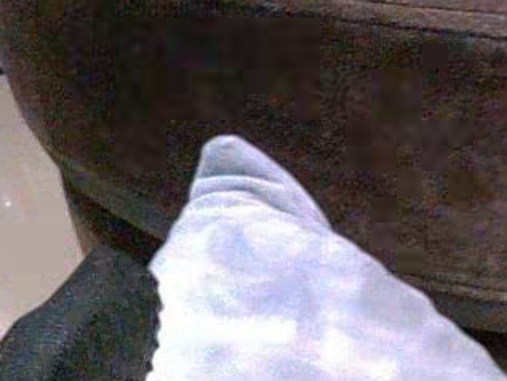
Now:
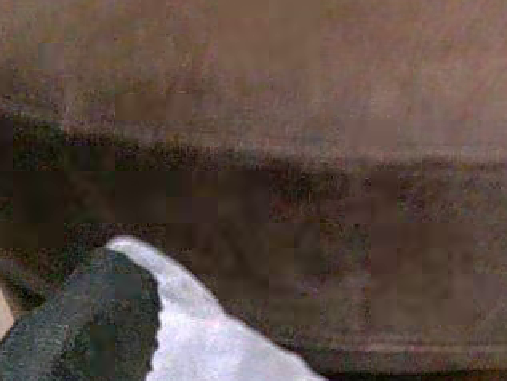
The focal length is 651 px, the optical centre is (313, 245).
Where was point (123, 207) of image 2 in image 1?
[232, 97]
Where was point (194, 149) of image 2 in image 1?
[331, 17]
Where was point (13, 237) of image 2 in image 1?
[96, 137]
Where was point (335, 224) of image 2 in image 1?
[495, 128]
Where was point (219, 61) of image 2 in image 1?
out of view
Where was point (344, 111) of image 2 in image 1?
out of view
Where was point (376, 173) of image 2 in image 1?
out of view
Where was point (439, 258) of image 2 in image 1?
out of view
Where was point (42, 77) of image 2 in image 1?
out of view
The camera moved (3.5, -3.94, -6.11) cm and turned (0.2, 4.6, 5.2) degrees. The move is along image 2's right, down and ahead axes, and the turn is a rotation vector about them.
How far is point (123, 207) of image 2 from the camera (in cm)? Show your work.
Match in image 1: (232, 97)
Lens distortion: small
Without the rotation = (232, 97) rotated by (-0.2, -4.6, -5.2) degrees = (165, 108)
Disparity in y = 108 - 207 = -99 px
Pixels from centre = 108 - 245 = -137 px
Depth = (focal length * move down - pixels from centre * move ahead) / disparity = (651 * (-3.94) - (-137) * (-6.11)) / (-99) = (-2564.94 - 837.07) / (-99) = -3402.01 / (-99) = 34.4 cm
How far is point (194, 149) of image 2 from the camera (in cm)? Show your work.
Match in image 1: (331, 17)
Lens distortion: small
Without the rotation = (331, 17) rotated by (-0.2, -4.6, -5.2) degrees = (258, 21)
Disparity in y = 21 - 149 = -128 px
Pixels from centre = 21 - 245 = -224 px
Depth = (focal length * move down - pixels from centre * move ahead) / disparity = (651 * (-3.94) - (-224) * (-6.11)) / (-128) = (-2564.94 - 1368.64) / (-128) = -3933.58 / (-128) = 30.7 cm
